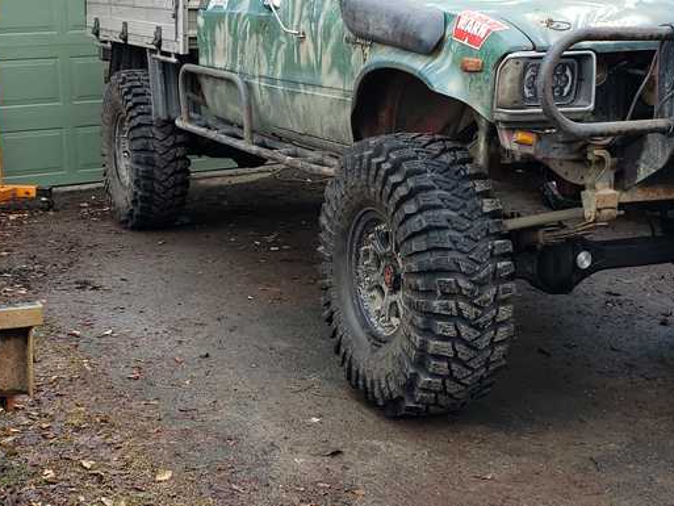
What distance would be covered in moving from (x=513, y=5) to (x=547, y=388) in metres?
1.83

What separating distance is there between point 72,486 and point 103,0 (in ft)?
16.4

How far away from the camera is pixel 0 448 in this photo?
491 cm

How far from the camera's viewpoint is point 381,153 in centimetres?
520

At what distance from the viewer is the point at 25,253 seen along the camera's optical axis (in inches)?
325

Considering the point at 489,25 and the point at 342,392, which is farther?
the point at 342,392

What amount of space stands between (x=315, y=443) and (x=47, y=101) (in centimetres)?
588

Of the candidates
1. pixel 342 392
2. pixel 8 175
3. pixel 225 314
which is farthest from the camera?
pixel 8 175

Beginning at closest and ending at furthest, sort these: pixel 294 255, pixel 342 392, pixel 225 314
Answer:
pixel 342 392 → pixel 225 314 → pixel 294 255

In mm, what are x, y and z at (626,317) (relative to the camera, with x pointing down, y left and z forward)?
(355, -1595, 6956)

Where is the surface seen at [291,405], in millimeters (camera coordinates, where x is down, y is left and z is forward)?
(667, 201, 5490)

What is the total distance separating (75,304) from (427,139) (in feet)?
8.90

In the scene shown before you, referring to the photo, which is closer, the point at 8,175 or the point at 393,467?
the point at 393,467

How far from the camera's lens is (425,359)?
4.95 metres

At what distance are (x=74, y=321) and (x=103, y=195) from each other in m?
3.62

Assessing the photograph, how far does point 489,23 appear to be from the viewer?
4.77 metres

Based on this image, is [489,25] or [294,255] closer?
[489,25]

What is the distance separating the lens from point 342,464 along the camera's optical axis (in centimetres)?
484

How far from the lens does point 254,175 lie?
35.9ft

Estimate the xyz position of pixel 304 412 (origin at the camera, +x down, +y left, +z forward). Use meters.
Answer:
(0.68, 0.14, 5.40)

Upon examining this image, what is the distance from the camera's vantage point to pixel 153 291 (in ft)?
24.0

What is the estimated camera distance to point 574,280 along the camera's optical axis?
5.31 metres

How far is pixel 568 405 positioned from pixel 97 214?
16.0ft
